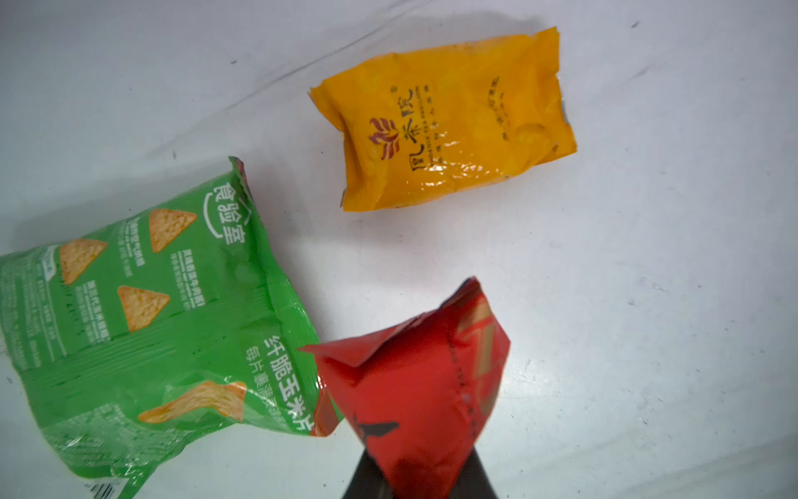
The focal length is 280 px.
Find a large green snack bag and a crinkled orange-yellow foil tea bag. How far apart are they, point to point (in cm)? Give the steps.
Large green snack bag: at (156, 326), depth ≈ 10.9 cm
Crinkled orange-yellow foil tea bag: at (450, 117), depth ≈ 10.4 cm
Gap in the image plane ≈ 13.6 cm
Depth gap = 10.9 - 10.4 = 0.5 cm
Straight-line distance = sqrt(gap in the image plane^2 + depth gap^2) = sqrt(13.6^2 + 0.5^2) = 13.6 cm
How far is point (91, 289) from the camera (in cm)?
10.8
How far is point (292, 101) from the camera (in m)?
0.13
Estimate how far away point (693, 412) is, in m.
0.17
